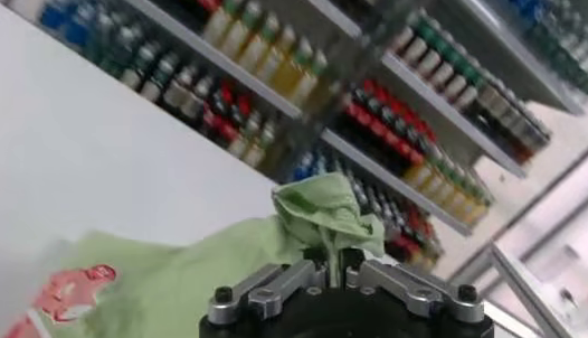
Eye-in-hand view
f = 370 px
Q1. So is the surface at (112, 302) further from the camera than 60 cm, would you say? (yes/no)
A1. No

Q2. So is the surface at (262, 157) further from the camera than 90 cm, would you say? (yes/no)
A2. Yes

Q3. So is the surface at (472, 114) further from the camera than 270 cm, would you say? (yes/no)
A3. No

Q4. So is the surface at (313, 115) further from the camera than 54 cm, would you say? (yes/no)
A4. Yes

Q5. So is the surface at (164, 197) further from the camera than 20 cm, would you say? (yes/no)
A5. Yes

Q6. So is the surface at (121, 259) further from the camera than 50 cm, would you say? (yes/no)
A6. No

